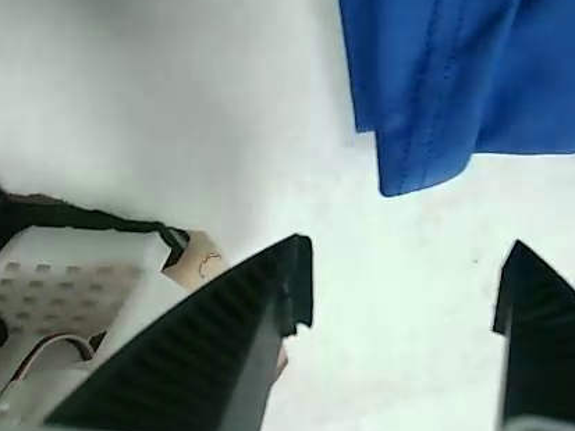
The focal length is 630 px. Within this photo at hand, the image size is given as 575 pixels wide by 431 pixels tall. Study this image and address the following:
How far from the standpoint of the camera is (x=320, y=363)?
25.4 centimetres

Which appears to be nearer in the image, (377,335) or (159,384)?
(159,384)

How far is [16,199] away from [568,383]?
0.201 metres

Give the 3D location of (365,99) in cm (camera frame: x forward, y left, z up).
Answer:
(18.5, -2.3, 3.5)

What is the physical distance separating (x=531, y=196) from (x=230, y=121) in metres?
0.100

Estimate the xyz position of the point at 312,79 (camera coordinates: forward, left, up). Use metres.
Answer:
(0.187, -0.007, 0.041)

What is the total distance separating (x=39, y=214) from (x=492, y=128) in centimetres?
16.0

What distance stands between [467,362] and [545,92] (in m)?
0.114

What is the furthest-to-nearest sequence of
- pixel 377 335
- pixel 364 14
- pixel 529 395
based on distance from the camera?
pixel 377 335 → pixel 364 14 → pixel 529 395

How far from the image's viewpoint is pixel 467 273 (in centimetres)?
21.8

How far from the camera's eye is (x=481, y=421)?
0.258 metres

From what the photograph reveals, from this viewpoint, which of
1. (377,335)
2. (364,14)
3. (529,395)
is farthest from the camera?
(377,335)

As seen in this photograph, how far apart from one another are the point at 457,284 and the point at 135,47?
0.134m

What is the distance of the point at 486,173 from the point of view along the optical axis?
7.68 inches

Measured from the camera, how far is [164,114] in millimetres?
203

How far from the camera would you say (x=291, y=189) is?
211mm

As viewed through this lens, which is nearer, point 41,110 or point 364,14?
point 364,14

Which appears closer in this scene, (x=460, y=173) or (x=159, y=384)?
(x=159, y=384)

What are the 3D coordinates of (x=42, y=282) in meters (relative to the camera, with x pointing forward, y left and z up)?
(0.231, 0.085, -0.023)

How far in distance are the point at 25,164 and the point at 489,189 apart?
0.156 metres

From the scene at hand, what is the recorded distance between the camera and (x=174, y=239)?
9.07 inches

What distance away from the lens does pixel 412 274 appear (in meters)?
0.223

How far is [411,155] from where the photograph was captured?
7.42 inches
